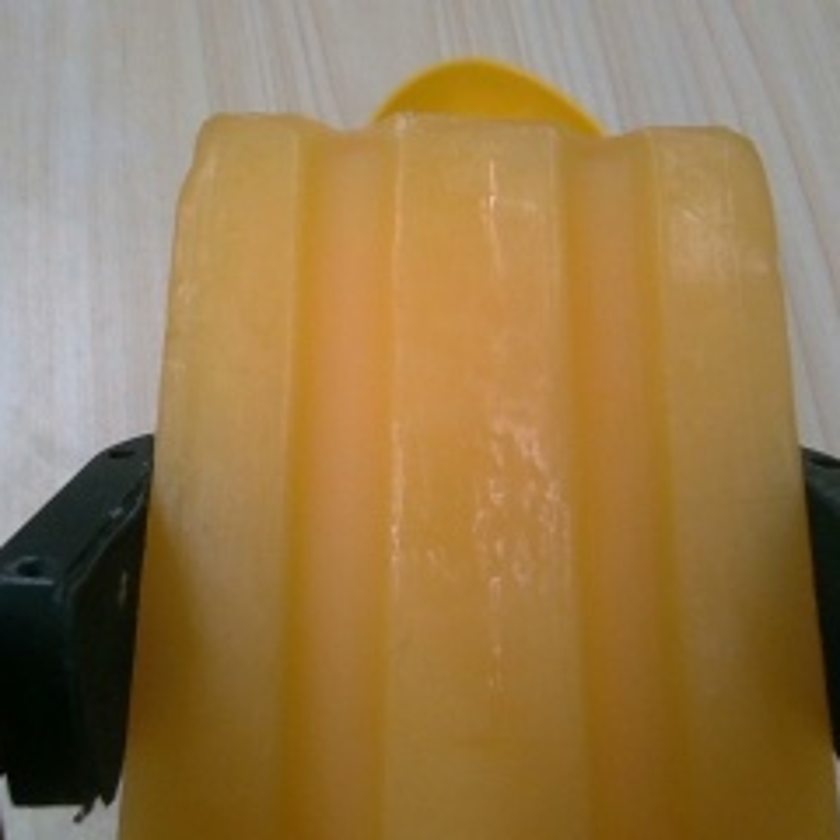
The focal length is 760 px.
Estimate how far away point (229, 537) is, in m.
0.08
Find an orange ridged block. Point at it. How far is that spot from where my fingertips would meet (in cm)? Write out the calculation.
Where the fingertips would meet: pixel (443, 463), depth: about 11.2 cm
Orange ridged block: pixel (481, 617), depth: about 7.3 cm
Forward = object depth - fingertip depth = 7.3 - 11.2 = -3.9 cm
Right of the fingertips: about 0.1 cm
Down from the fingertips: about 1.2 cm
Total distance = sqrt(forward^2 + right^2 + down^2) = sqrt((-3.9)^2 + 0.1^2 + 1.2^2) = 4.1 cm
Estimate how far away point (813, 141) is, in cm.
24.8
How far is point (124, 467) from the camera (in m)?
0.08
